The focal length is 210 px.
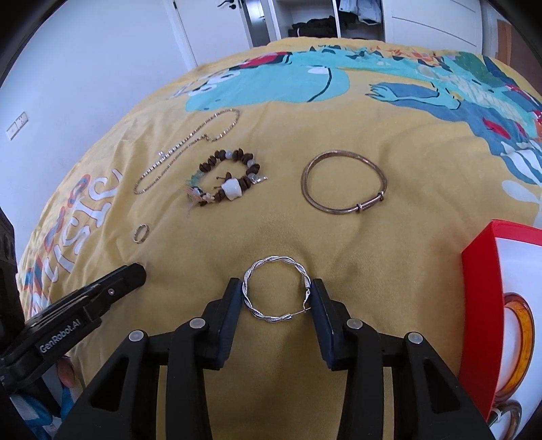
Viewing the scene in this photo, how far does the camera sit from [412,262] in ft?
0.344

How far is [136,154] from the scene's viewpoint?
25.9cm

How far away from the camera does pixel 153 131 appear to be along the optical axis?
0.963ft

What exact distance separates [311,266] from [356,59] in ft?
1.785

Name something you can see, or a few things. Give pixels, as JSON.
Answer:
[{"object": "twisted silver hoop", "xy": [277, 293]}, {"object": "red box", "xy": [480, 304]}]

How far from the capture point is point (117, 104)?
3.440 ft

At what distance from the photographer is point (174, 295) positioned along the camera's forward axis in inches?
4.93

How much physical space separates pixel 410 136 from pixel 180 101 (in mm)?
444

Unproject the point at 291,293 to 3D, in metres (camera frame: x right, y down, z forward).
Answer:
(0.009, 0.035, 0.115)

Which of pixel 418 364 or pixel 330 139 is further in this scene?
pixel 330 139

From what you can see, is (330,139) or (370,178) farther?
(330,139)

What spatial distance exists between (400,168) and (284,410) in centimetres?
19.0

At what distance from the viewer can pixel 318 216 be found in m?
0.140

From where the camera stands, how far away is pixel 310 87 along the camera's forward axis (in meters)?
0.264

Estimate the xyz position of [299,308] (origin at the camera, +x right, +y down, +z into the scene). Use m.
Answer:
(0.013, 0.043, 0.109)

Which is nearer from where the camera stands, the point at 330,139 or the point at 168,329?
the point at 168,329

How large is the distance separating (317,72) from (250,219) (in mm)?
351

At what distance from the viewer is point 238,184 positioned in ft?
0.529
